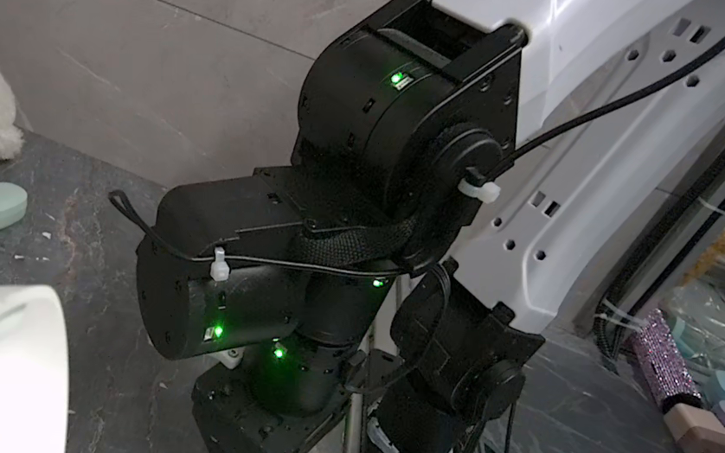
| the point at (231, 237) distance from lens | 22.5 centimetres |
| less depth (the point at (267, 278) vs the point at (138, 134)) | the point at (267, 278) |
| the point at (346, 359) z-depth | 32.3 centimetres |
| the point at (189, 73) depth estimate | 69.7 centimetres |
| camera depth of the point at (511, 259) | 40.7 centimetres |
| distance the point at (138, 134) to the point at (189, 73) | 10.4 centimetres |
| the point at (13, 151) camera distance | 58.4 centimetres |
